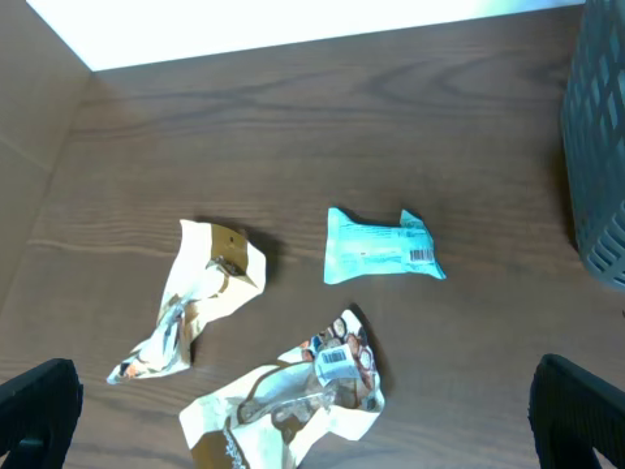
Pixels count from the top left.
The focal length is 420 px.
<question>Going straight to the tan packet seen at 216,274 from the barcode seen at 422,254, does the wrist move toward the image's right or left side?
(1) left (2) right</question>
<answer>1</answer>
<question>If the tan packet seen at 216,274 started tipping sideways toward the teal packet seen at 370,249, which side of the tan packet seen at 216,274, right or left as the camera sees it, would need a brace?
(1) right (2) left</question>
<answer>1</answer>
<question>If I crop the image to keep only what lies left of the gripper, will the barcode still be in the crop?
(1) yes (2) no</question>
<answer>2</answer>
